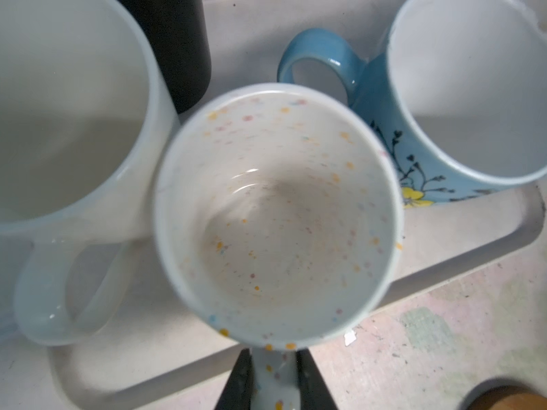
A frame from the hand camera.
the spot at (x=164, y=325) to the spot at (x=123, y=55) depth separation: 5.6 centimetres
greater camera distance (the spot at (x=162, y=352), the spot at (x=390, y=215)): The spot at (x=162, y=352)
distance from camera to the spot at (x=396, y=365): 17.0 centimetres
the spot at (x=131, y=158) range from camera: 7.3 centimetres
